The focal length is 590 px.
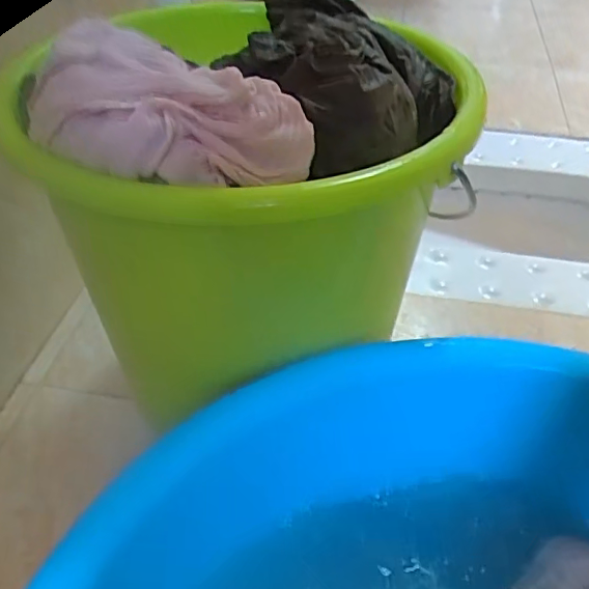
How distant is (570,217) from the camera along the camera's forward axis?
0.942m

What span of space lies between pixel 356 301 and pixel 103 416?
0.951 ft

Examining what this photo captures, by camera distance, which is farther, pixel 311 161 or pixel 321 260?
pixel 321 260

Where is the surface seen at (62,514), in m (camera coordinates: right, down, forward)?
(-0.192, 0.183, 0.489)

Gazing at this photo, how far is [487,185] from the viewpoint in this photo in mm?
927

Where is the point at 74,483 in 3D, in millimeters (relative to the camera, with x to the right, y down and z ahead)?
(-190, 163, 509)

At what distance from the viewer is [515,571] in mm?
395

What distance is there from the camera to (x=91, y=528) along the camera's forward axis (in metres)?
0.307

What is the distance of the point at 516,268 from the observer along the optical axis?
72.8 centimetres

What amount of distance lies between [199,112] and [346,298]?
0.169 m

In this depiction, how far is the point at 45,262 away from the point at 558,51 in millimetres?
1093

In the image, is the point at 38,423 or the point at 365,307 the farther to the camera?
the point at 38,423

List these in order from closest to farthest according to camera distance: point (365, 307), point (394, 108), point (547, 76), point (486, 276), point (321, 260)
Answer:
point (394, 108) < point (321, 260) < point (365, 307) < point (486, 276) < point (547, 76)

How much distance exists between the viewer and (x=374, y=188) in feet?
0.992

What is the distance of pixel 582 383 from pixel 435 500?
13.4 cm

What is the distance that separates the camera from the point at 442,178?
32.7 cm

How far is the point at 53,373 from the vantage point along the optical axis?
0.580 meters

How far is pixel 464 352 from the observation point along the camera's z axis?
394 mm

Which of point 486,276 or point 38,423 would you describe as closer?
point 38,423

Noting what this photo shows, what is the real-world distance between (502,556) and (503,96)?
0.920 meters

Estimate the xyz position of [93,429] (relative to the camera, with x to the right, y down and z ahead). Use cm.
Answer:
(-18.6, 12.5, 54.6)

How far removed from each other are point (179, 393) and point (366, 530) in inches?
6.95

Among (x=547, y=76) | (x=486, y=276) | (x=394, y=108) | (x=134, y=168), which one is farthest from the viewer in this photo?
(x=547, y=76)
